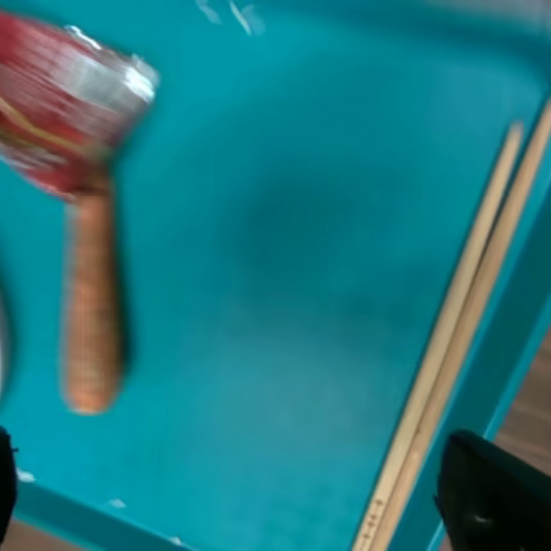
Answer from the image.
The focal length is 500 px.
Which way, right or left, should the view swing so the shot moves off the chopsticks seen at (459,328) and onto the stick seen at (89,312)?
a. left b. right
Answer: a. left
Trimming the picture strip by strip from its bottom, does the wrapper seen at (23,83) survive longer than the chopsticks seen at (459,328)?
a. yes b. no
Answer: a. yes
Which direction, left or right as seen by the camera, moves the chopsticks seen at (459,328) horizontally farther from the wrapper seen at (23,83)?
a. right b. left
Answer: a. right
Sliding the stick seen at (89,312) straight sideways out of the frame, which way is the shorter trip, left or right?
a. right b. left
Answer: b. left
